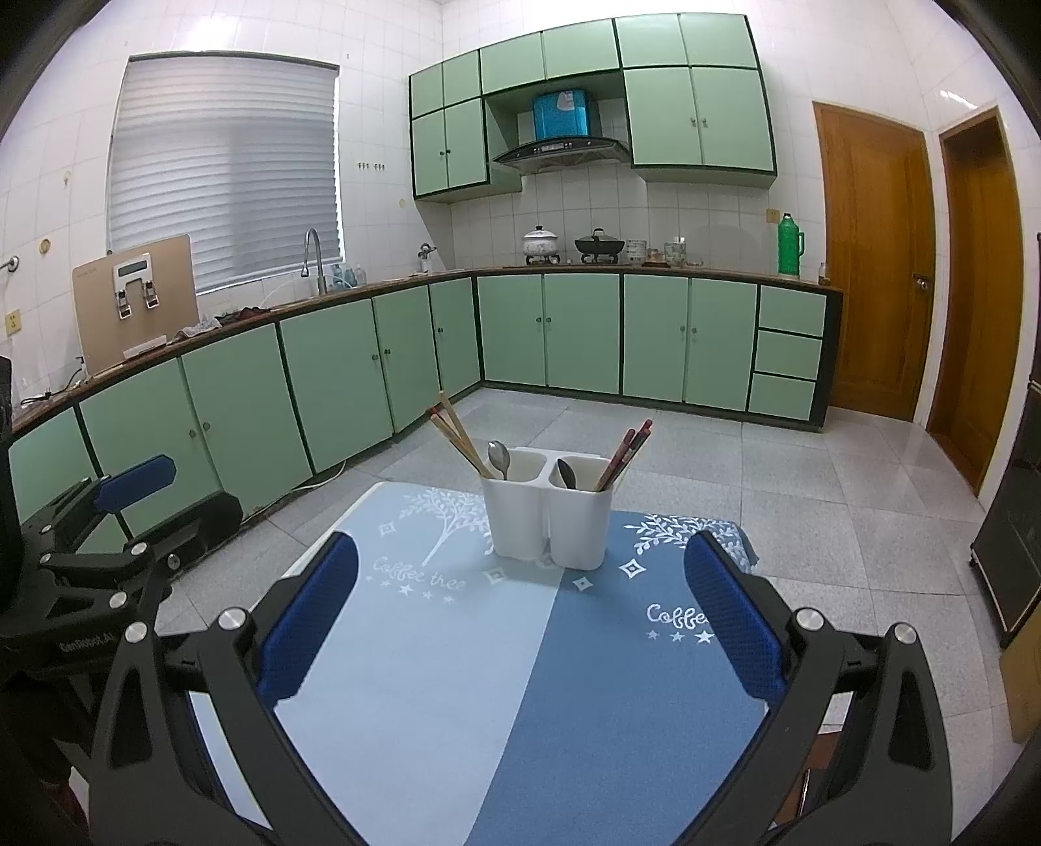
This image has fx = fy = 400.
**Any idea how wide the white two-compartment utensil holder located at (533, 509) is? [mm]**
Looks like 142 millimetres.

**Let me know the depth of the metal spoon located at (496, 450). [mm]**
Roughly 484 millimetres.

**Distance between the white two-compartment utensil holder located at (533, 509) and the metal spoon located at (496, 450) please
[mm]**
That's roughly 87 millimetres.

